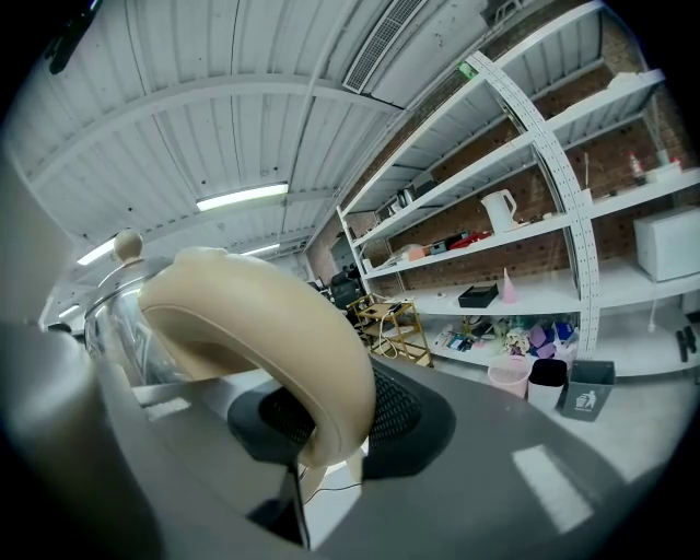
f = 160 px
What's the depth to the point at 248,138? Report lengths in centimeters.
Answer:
The camera is separated from the point at 248,138 by 130.1 cm.
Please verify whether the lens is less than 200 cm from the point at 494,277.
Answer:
yes
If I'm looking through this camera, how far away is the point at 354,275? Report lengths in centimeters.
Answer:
Relative to the camera, the point at 354,275 sits at a depth of 265.8 cm.
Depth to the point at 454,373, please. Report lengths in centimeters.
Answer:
Relative to the camera, the point at 454,373 sits at a depth of 114.0 cm.
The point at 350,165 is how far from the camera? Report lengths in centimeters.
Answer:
Looking through the camera, the point at 350,165 is about 247.8 cm away.
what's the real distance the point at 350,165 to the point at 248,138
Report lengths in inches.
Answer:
From the point at 350,165 to the point at 248,138 it is 65.3 in.
